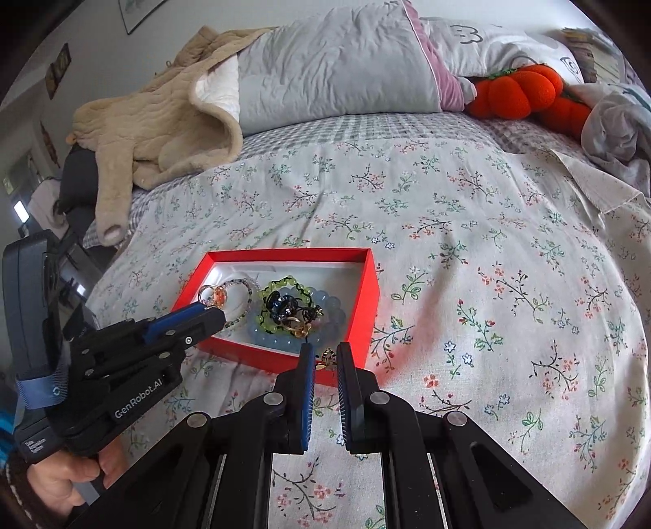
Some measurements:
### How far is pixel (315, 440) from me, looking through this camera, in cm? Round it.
16

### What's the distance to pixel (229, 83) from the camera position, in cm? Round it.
52

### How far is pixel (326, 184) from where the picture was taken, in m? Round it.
0.38

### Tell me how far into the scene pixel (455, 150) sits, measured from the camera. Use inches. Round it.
13

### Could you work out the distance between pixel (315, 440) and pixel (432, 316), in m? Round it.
0.13

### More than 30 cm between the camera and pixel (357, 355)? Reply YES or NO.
NO

